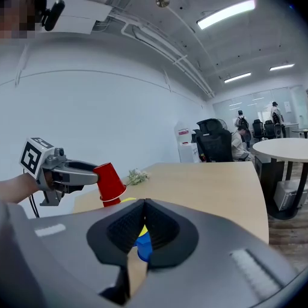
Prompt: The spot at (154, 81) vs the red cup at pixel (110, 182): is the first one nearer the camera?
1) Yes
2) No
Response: 2

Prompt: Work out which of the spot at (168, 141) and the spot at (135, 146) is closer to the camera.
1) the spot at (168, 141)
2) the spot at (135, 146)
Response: 2

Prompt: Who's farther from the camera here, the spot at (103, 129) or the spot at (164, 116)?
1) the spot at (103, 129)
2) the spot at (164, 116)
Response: 2

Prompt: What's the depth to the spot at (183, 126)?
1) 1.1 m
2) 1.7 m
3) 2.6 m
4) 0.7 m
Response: 2

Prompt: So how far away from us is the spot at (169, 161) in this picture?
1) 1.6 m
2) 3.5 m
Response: 1

